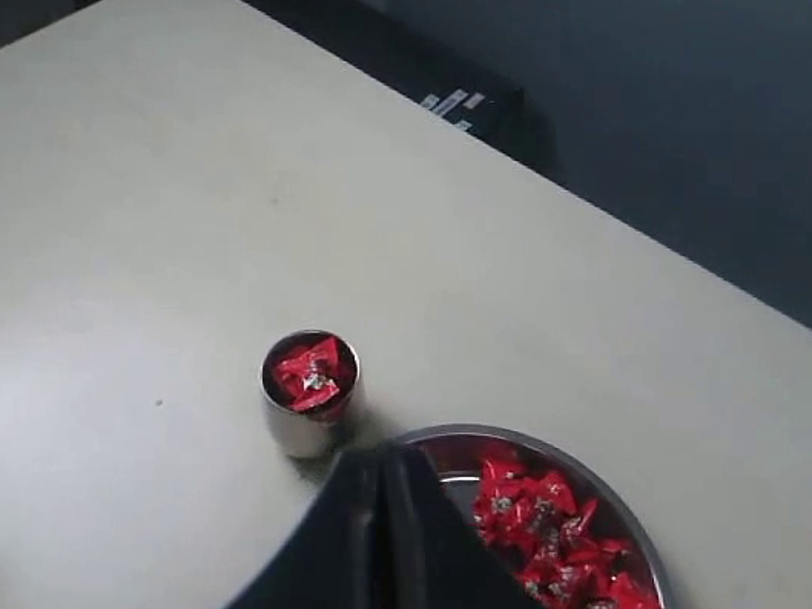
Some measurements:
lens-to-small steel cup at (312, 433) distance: 0.496 m
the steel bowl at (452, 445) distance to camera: 0.526 m
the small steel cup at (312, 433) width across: 0.064 m
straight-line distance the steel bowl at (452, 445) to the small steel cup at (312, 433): 0.100 m
